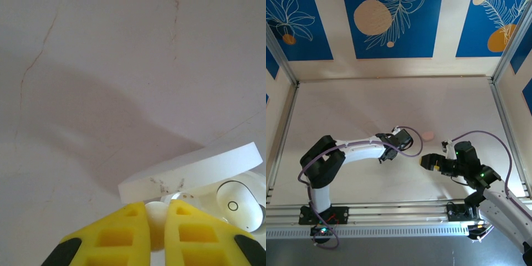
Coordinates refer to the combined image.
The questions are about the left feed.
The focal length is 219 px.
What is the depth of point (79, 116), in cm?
16.6
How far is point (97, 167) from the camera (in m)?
0.158
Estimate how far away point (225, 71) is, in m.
0.113
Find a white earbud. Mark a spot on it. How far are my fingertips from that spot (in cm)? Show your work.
Where the fingertips would meet: pixel (158, 213), depth ≈ 9.4 cm
White earbud: pixel (155, 216), depth ≈ 8.2 cm
Forward = object depth - fingertip depth = 8.2 - 9.4 = -1.2 cm
Right of the fingertips ≈ -0.1 cm
Down from the fingertips ≈ -0.3 cm
Total distance = √(forward² + right² + down²) = √((-1.2)² + (-0.1)² + (-0.3)²) = 1.2 cm
